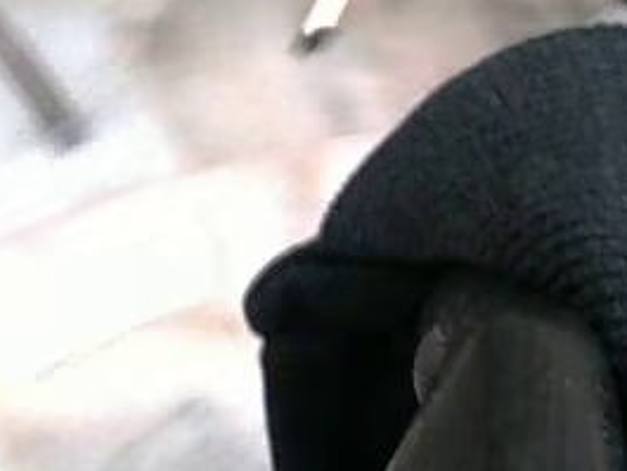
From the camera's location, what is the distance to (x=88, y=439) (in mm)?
874

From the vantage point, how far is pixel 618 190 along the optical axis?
0.076m

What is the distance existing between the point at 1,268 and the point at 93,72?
0.272 m

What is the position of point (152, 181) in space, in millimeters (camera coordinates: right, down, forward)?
(-166, -56, 1041)

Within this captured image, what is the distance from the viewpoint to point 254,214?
1.043 meters

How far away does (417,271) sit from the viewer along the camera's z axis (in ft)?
0.292

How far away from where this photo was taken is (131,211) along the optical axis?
1.014 metres

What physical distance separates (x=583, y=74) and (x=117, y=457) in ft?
2.750

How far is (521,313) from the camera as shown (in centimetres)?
7.3

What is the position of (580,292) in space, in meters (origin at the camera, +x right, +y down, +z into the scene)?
(0.022, 0.005, 0.075)

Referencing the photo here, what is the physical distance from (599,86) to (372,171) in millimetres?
23

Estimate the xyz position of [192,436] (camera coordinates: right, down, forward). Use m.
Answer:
(-0.109, 0.185, 0.892)

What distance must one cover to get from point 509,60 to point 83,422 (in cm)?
84.6

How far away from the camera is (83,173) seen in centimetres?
102.8

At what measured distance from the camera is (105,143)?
105.5 cm

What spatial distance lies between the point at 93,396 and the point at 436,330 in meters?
0.855

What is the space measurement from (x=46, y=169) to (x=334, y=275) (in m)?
0.964

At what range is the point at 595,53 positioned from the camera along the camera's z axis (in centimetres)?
8.4
